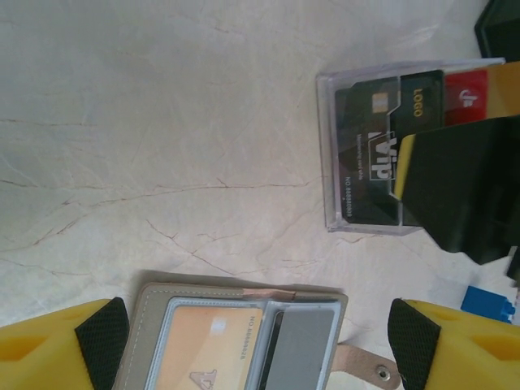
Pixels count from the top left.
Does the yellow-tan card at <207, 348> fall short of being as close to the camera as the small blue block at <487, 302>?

No

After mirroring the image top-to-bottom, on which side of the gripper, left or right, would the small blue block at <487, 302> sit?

Right

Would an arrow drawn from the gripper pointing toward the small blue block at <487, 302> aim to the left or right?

Right

